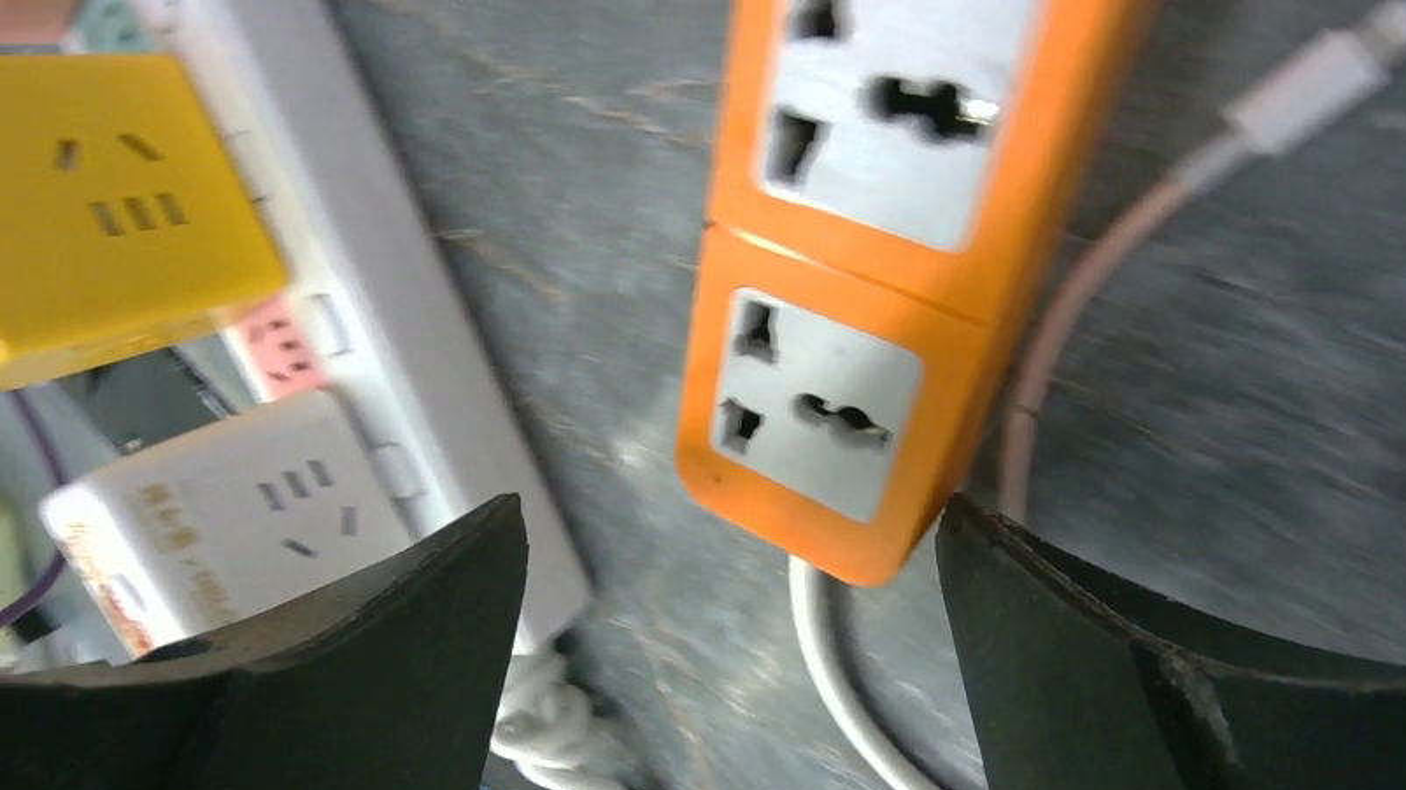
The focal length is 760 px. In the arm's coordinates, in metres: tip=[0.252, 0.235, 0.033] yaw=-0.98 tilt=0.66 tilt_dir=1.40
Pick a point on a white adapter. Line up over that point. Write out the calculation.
White adapter: pixel (239, 515)
Going straight down, the gripper lands at: (731, 508)
Error right in the image: about -0.113 m
Error up in the image: about -0.017 m
Image right, in the arm's axes = (cos(yaw), sin(yaw)) = (cos(-0.98), sin(-0.98)) = (0.557, -0.830)
Image up, in the arm's axes = (-sin(yaw), cos(yaw)) = (0.830, 0.557)
Move = error right * image right + error up * image up = -0.113 * (0.557, -0.830) + (-0.017) * (0.830, 0.557) = (-0.077, 0.084) m
Goal = tip + move = (0.252, 0.235) + (-0.077, 0.084) = (0.175, 0.319) m
Distance to move = sqrt((-0.077)^2 + 0.084^2) = 0.114 m
Lined up to begin with (within 0.02 m)? 0.114 >= 0.02, so no
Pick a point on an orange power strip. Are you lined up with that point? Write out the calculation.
Orange power strip: pixel (865, 302)
Going straight down, the gripper lands at: (731, 508)
Error right in the image: about 0.027 m
Error up in the image: about 0.047 m
Image right, in the arm's axes = (cos(yaw), sin(yaw)) = (cos(-0.98), sin(-0.98)) = (0.557, -0.830)
Image up, in the arm's axes = (-sin(yaw), cos(yaw)) = (0.830, 0.557)
Move = error right * image right + error up * image up = 0.027 * (0.557, -0.830) + 0.047 * (0.830, 0.557) = (0.054, 0.004) m
Goal = tip + move = (0.252, 0.235) + (0.054, 0.004) = (0.306, 0.239) m
Distance to move = sqrt(0.054^2 + 0.004^2) = 0.054 m
Lined up (within 0.02 m)? 0.054 >= 0.02, so no
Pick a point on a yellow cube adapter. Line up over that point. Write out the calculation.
Yellow cube adapter: pixel (137, 246)
Going straight down, the gripper lands at: (731, 508)
Error right in the image: about -0.135 m
Error up in the image: about 0.043 m
Image right, in the arm's axes = (cos(yaw), sin(yaw)) = (cos(-0.98), sin(-0.98)) = (0.557, -0.830)
Image up, in the arm's axes = (-sin(yaw), cos(yaw)) = (0.830, 0.557)
Move = error right * image right + error up * image up = -0.135 * (0.557, -0.830) + 0.043 * (0.830, 0.557) = (-0.040, 0.136) m
Goal = tip + move = (0.252, 0.235) + (-0.040, 0.136) = (0.212, 0.371) m
Distance to move = sqrt((-0.040)^2 + 0.136^2) = 0.142 m
Lined up to begin with (within 0.02 m)? 0.142 >= 0.02, so no
